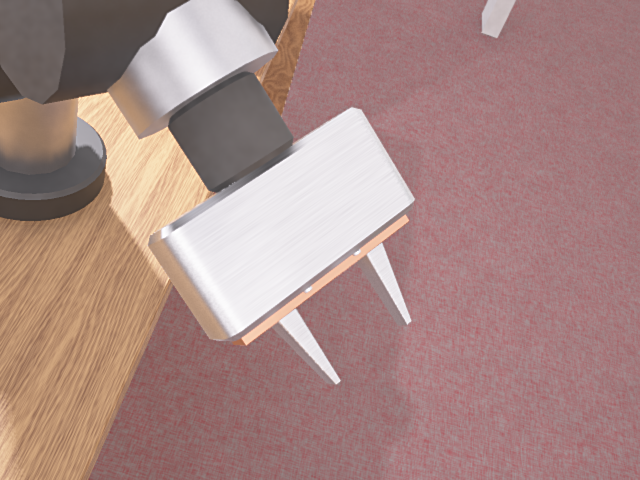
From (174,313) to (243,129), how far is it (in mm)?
1242

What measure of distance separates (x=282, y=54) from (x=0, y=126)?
1.100 meters

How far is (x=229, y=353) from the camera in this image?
152.4 cm

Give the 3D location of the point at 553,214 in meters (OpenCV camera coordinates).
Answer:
(0.671, -0.073, 2.170)

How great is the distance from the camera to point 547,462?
1549 millimetres

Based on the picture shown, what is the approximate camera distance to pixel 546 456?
1.559 m

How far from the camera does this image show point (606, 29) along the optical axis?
3.233m

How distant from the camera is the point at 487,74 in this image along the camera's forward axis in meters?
2.655

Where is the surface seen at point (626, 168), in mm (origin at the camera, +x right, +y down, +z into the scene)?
(999, -233, 2463)

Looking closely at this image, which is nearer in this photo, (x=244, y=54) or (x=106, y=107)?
(x=244, y=54)

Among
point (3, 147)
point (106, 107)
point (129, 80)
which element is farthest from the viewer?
point (106, 107)

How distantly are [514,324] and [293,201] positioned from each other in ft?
5.015

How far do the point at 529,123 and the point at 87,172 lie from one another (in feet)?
6.641

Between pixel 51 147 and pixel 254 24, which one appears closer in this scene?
pixel 254 24

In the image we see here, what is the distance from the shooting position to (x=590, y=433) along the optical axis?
5.363 ft

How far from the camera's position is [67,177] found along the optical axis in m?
0.706

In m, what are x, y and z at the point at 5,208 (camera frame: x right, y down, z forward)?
(-0.284, -0.028, 0.683)

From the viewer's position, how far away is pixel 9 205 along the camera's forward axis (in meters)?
0.681

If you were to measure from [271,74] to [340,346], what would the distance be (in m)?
0.638

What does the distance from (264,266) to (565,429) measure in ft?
4.701

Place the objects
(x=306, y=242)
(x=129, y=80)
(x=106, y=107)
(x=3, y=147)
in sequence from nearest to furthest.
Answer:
(x=129, y=80) < (x=306, y=242) < (x=3, y=147) < (x=106, y=107)

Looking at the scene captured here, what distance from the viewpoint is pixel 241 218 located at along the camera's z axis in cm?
36.0
